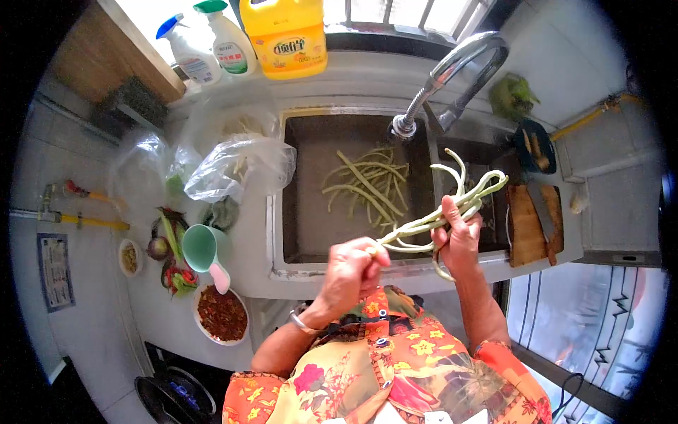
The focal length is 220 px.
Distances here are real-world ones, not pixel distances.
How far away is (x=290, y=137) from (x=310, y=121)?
0.077m

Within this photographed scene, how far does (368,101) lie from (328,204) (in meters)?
0.313

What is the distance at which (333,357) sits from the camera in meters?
0.221

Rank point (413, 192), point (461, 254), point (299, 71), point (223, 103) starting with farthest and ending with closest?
point (413, 192)
point (223, 103)
point (299, 71)
point (461, 254)

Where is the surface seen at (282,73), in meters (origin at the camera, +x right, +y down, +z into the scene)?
(-0.131, -0.321, 0.375)

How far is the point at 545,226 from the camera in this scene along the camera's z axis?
0.459m

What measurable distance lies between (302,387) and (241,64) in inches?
23.94

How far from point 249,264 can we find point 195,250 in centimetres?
14.1

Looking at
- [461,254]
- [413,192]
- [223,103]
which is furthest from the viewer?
[413,192]

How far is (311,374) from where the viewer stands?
197mm

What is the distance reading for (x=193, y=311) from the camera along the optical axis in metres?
0.442

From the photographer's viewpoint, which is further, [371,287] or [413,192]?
[413,192]

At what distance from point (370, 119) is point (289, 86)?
10.92 inches

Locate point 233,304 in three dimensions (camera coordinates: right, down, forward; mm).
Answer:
(-265, 196, 453)

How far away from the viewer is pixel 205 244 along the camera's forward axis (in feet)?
1.243

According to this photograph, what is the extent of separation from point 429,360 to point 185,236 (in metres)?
0.495

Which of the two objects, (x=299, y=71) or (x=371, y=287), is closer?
(x=371, y=287)

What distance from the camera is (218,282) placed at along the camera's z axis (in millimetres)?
352

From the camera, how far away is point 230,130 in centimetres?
46.8

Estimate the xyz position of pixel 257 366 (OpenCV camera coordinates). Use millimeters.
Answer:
(-135, 226, 270)

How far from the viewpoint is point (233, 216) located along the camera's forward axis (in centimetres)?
47.2

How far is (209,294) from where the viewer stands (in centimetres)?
45.4

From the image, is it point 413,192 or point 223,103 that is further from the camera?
point 413,192
